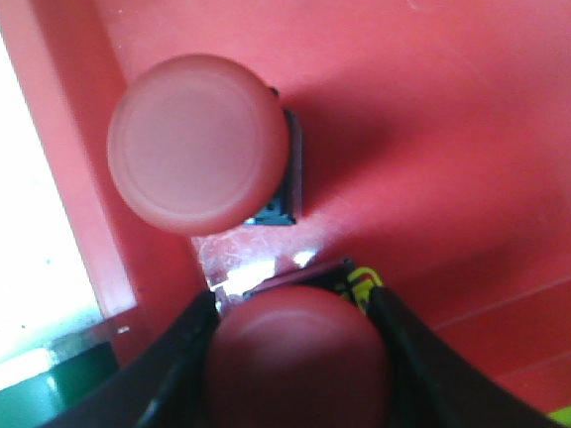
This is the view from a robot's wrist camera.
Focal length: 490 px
range to the spot at (123, 82) - 0.183 metres
depth at the spot at (441, 117) - 0.168 metres
distance camera to the spot at (51, 103) - 0.158 metres
sensor-to-spot at (131, 422) distance - 0.067 metres
distance from camera to the spot at (53, 329) - 0.190 metres
distance between the spot at (348, 247) and the spot at (441, 117) - 0.055 metres
the spot at (247, 23) camera depth - 0.178 metres
